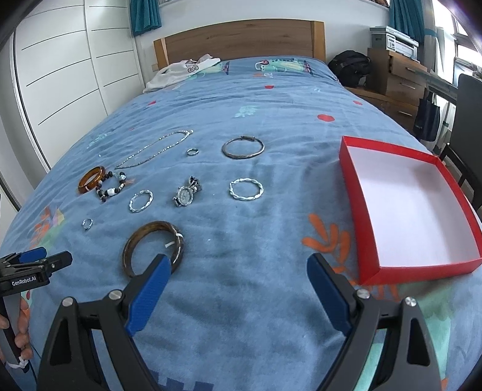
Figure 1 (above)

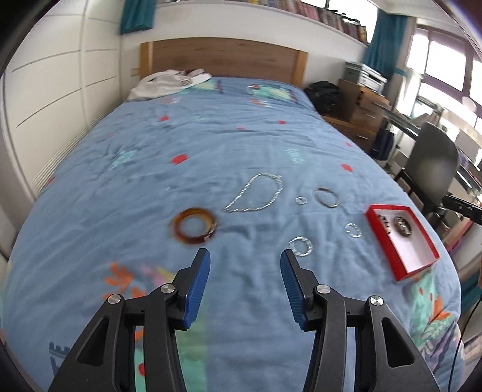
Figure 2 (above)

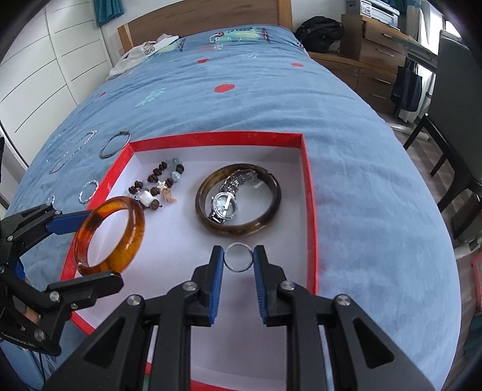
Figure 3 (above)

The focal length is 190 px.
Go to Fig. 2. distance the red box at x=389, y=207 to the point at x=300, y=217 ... 11.5 inches
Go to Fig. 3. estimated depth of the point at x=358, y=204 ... 5.7 inches
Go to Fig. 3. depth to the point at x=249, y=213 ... 6.1 inches
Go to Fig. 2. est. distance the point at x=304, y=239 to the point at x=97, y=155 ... 25.9 inches
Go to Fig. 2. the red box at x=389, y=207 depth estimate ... 15.9 inches
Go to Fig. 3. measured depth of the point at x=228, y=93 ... 12.2 inches
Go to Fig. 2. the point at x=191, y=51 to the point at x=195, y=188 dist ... 61.6 inches
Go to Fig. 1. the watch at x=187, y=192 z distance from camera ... 9.1 inches
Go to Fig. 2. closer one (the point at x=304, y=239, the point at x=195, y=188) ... the point at x=304, y=239
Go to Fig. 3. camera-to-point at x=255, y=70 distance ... 15.7 inches
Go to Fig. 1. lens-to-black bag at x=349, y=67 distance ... 41.5 inches
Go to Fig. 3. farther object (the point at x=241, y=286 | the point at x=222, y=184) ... the point at x=222, y=184
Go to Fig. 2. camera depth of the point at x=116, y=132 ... 22.8 inches
